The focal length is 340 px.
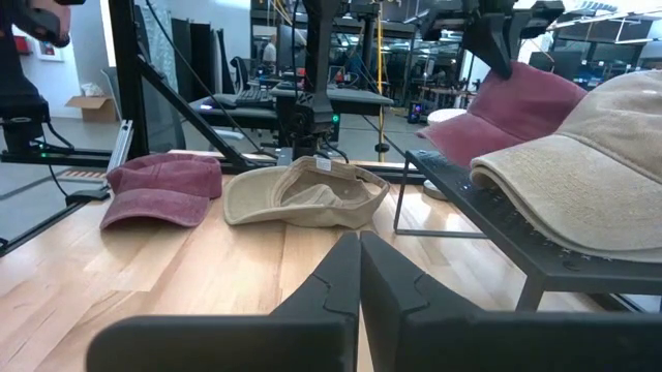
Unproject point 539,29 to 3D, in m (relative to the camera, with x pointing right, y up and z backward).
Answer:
(0.294, 0.221, -0.464)

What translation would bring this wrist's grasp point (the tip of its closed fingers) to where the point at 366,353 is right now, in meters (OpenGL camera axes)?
(0.024, -0.134, -0.197)

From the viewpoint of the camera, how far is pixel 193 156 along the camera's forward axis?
632mm

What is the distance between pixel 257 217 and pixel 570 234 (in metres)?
0.391

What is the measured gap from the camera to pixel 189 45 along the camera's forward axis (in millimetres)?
2880

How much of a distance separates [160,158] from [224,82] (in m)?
2.901

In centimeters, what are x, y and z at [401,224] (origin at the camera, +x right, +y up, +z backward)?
(12.5, -6.3, -57.3)

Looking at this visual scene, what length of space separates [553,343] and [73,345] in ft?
1.235

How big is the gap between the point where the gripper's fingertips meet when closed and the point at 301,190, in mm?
531

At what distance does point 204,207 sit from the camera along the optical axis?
1.826ft

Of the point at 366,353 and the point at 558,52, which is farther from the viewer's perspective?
the point at 558,52

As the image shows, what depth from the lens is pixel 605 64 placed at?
3.939 metres

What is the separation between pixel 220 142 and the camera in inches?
28.89

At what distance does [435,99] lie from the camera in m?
4.476

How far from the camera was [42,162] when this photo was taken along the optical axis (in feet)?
2.376

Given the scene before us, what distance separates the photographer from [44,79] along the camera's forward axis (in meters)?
3.815

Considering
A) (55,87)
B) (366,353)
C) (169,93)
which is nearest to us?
(366,353)

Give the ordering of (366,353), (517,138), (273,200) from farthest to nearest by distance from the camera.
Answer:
(273,200), (517,138), (366,353)

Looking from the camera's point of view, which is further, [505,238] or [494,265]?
[494,265]

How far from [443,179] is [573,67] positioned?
4.873 metres

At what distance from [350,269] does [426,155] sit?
42.9cm

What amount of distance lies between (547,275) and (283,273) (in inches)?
11.39

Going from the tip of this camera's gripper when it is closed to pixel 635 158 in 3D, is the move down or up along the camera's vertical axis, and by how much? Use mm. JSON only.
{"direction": "up", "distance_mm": 41}

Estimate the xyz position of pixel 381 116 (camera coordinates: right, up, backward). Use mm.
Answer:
(204, 279, -1309)

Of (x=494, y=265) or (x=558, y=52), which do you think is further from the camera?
(x=558, y=52)

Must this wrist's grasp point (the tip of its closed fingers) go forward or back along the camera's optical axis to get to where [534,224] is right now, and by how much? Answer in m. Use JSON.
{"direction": "forward", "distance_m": 0.138}

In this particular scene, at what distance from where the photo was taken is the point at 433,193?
712 mm
